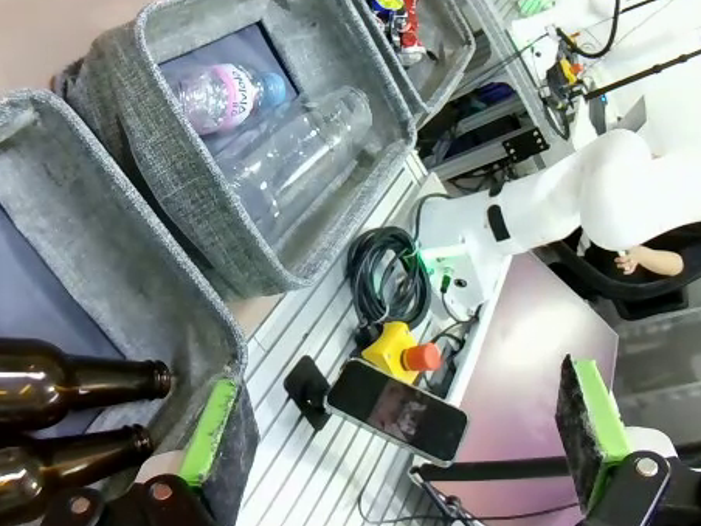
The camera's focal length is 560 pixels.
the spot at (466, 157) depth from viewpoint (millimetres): 2141
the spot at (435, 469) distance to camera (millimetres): 628
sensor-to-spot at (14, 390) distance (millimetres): 260
